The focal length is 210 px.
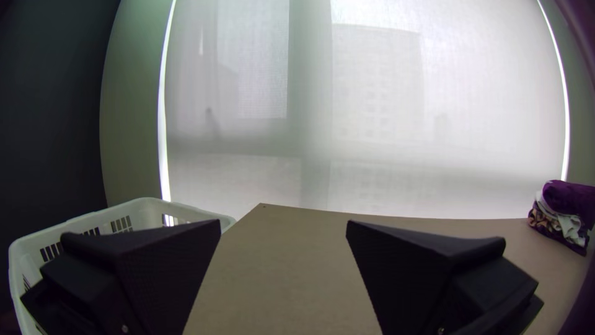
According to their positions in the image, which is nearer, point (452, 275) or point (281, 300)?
point (452, 275)

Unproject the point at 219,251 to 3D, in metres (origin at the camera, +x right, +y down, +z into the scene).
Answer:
(-0.114, 0.143, 0.353)

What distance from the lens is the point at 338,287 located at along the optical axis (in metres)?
0.265

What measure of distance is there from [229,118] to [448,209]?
0.766 m

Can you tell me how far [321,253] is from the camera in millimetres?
358

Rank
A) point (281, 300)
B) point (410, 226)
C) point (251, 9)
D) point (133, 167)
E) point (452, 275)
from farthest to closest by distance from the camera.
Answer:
point (133, 167) → point (251, 9) → point (410, 226) → point (281, 300) → point (452, 275)

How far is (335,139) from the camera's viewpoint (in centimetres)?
59.9

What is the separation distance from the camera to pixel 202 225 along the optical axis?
84 mm

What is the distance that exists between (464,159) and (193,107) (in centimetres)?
91.7

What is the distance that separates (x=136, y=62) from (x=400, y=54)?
3.352ft

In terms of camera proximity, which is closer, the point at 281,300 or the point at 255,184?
the point at 281,300

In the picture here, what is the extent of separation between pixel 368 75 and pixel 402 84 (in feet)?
0.346

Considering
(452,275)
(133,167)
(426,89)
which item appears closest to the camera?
(452,275)

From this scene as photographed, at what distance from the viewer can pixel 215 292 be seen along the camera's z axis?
24.9cm

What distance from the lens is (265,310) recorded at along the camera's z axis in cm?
22.3

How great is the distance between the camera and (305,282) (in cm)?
28.0

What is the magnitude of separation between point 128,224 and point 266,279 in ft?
1.761

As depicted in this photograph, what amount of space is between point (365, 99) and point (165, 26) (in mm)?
819

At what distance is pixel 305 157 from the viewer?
24.70 inches

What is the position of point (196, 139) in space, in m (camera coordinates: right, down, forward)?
(-0.296, -0.111, 0.686)

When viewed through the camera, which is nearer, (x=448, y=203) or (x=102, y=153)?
(x=448, y=203)

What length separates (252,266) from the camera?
1.040 feet

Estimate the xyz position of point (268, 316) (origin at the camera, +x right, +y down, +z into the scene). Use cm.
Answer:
(-1.7, 17.3, 21.4)
